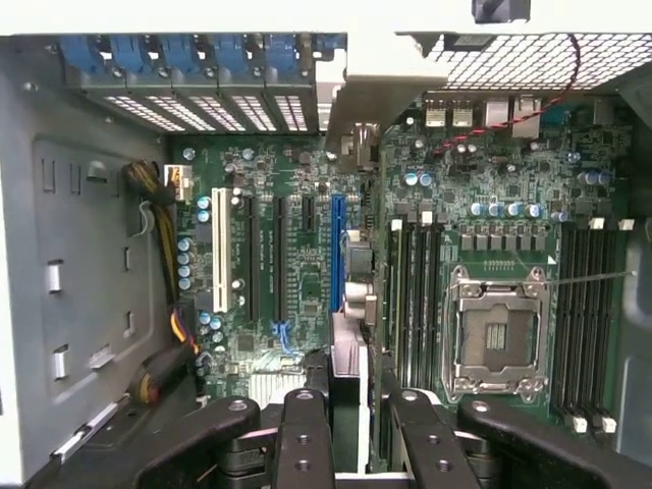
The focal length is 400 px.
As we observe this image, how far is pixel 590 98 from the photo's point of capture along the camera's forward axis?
24.7 cm

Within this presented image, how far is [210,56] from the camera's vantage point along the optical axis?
16.7 cm

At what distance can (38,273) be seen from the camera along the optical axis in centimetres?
16.0

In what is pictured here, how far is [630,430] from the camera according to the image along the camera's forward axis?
0.923 ft

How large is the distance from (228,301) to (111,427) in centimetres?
10.4

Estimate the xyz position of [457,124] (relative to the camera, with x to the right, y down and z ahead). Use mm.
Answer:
(87, -82, 261)

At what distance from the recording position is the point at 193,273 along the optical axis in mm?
285

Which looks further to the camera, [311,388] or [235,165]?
[235,165]

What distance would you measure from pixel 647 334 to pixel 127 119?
0.358 meters

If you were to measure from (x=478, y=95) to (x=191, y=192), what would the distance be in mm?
198

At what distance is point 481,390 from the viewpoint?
29.0 cm

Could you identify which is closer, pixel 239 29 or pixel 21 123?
pixel 239 29

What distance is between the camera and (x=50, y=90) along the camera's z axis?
164mm

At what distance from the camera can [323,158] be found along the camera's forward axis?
0.280 m

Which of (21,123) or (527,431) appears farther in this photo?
(21,123)

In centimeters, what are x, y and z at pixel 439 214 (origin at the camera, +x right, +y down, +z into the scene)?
(7.5, -2.3, 26.4)

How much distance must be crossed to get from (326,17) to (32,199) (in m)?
0.131

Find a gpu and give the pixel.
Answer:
(345, 336)
